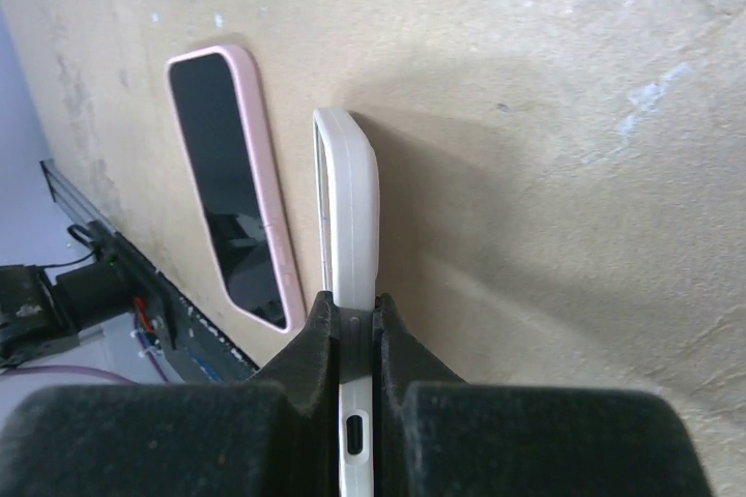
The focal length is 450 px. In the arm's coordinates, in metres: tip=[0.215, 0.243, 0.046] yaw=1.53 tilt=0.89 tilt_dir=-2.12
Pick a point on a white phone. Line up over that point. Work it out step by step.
White phone: at (346, 171)
Going straight down, the gripper lands at: (427, 264)
Gap right in the picture ≈ 0.007 m (measured in the arm's xy plane; from this camera angle, the point appears left of the landing spot)
Gap up in the picture ≈ 0.049 m
Picture right, in the arm's axes = (cos(yaw), sin(yaw)) = (cos(1.53), sin(1.53)) = (0.041, 0.999)
Picture up, in the arm's axes = (-sin(yaw), cos(yaw)) = (-0.999, 0.041)
Move = gap right × picture right + gap up × picture up = 0.007 × (0.041, 0.999) + 0.049 × (-0.999, 0.041) = (-0.049, 0.009) m
Target = tip + move = (0.215, 0.243) + (-0.049, 0.009) = (0.166, 0.252) m
Length of the move = √((-0.049)² + 0.009²) = 0.050 m
Lined up before moving (within 0.02 m)? 0.050 ≥ 0.02, so no
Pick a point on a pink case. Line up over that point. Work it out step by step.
Pink case: at (249, 97)
Going straight down, the gripper lands at: (427, 264)
Gap right in the picture ≈ -0.097 m
Gap up in the picture ≈ 0.051 m
Picture right, in the arm's axes = (cos(yaw), sin(yaw)) = (cos(1.53), sin(1.53)) = (0.041, 0.999)
Picture up, in the arm's axes = (-sin(yaw), cos(yaw)) = (-0.999, 0.041)
Move = gap right × picture right + gap up × picture up = -0.097 × (0.041, 0.999) + 0.051 × (-0.999, 0.041) = (-0.055, -0.095) m
Target = tip + move = (0.215, 0.243) + (-0.055, -0.095) = (0.160, 0.148) m
Length of the move = √((-0.055)² + (-0.095)²) = 0.110 m
Lined up before moving (within 0.02 m)? 0.110 ≥ 0.02, so no
